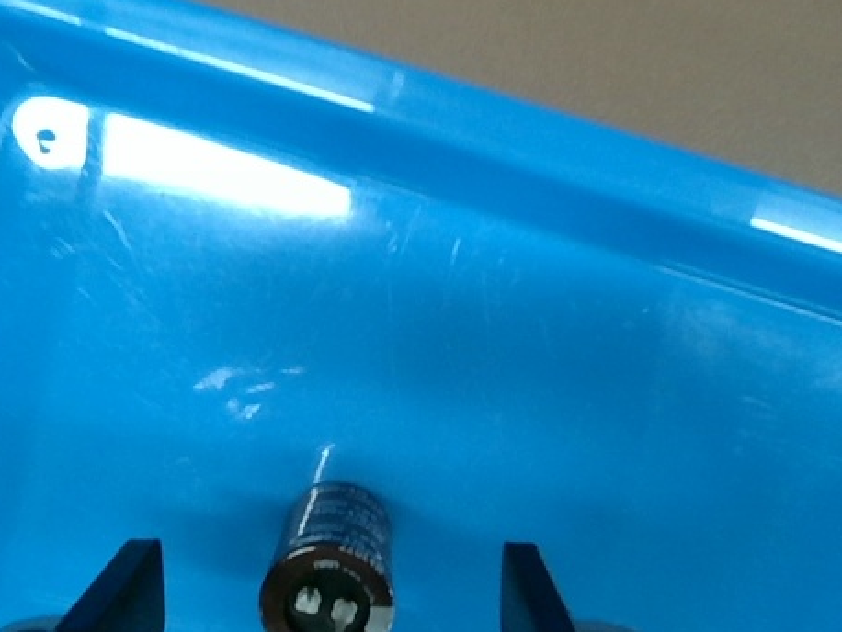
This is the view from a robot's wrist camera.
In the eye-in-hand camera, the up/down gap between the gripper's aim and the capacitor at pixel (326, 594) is 4 mm up.
